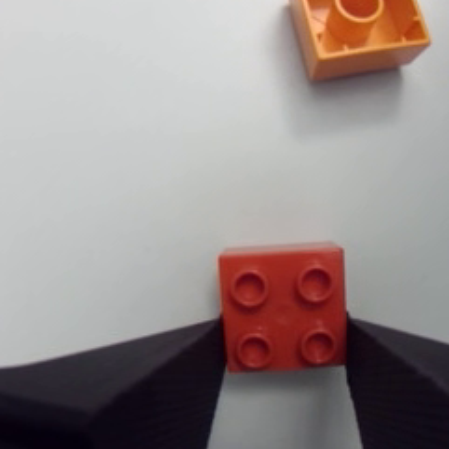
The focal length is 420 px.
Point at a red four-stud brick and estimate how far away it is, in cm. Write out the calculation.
Location: (285, 306)
Opposite edges: (219, 311), (346, 305)
Span in pixels = sqrt((346 - 219)**2 + (311 - 305)**2) = 127 px
True span ~ 3.2 cm
Depth = focal length * true span / span in pixels = 420 * 3.2 / 127 = 10.6 cm
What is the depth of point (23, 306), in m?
0.120
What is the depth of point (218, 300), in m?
0.122
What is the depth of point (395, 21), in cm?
11.0
